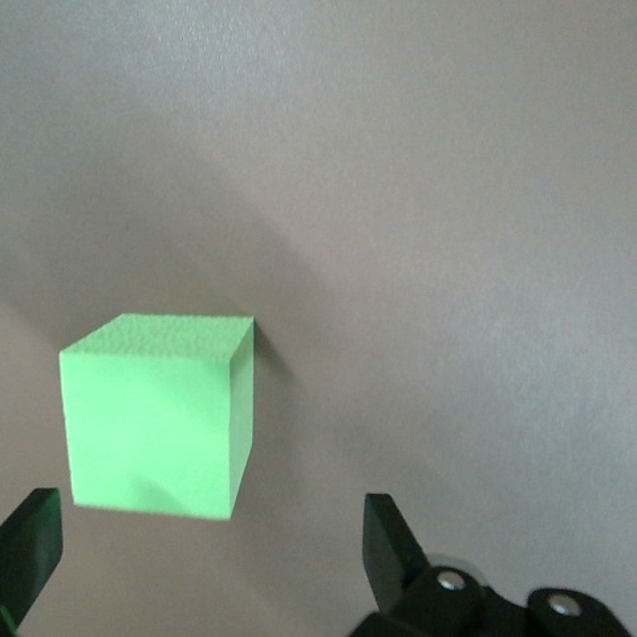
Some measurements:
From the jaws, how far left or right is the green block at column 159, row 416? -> 0.019 m left.
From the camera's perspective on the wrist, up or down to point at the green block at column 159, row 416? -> Up.
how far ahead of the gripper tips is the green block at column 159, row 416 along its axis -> About 0.015 m.
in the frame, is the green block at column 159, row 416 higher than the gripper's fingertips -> Yes.
